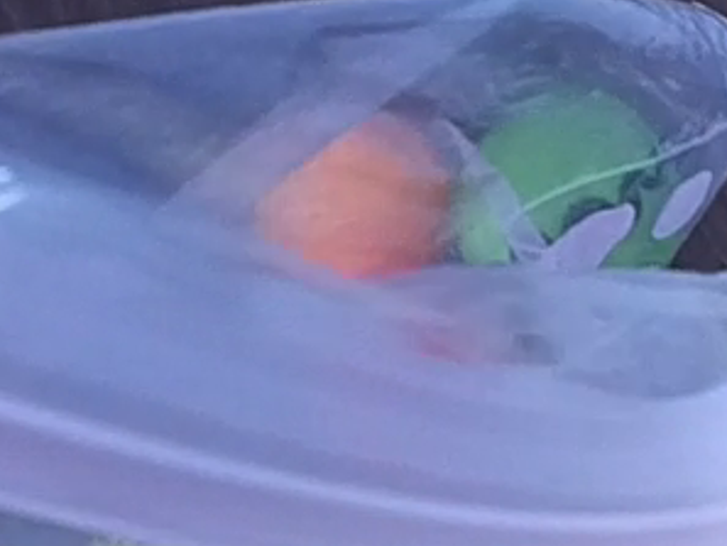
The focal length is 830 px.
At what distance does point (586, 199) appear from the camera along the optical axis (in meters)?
0.337

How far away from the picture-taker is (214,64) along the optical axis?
40.5 cm

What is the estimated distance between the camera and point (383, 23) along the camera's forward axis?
1.319ft

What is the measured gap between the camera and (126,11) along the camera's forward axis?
1.433 feet

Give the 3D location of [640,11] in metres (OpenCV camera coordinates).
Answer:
(0.136, -0.131, 0.384)

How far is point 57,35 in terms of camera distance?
437mm

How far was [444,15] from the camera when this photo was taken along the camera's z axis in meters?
0.398

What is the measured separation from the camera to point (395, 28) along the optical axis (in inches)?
15.70

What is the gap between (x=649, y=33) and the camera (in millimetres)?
377

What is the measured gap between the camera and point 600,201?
337 mm
